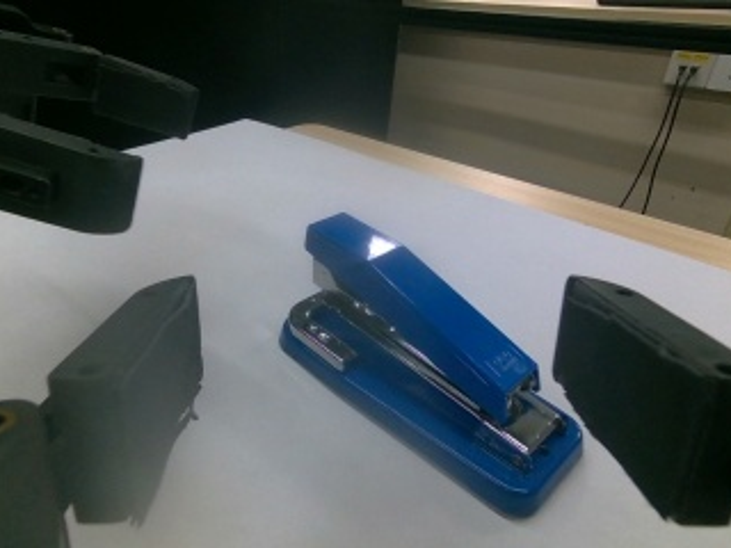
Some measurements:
I need the actual distance from the spot at pixel column 576, row 62 to the spot at pixel column 12, row 172, not the on-screen one.
Answer:
approx. 1.42 m
I need the actual distance from the spot at pixel column 400, row 131 to the spot at pixel column 526, row 37, not the on-screen one.
Answer:
approx. 0.48 m
I need the actual distance from the spot at pixel column 672, row 197 to the spot at pixel column 19, row 76, not the on-screen one.
Answer:
approx. 1.42 m
How far from the camera would you say the spot at pixel column 400, row 131 is?
Answer:
approx. 1.66 m
What depth would a depth sensor at the camera report for the spot at pixel column 215, row 512?
Answer:
approx. 0.16 m
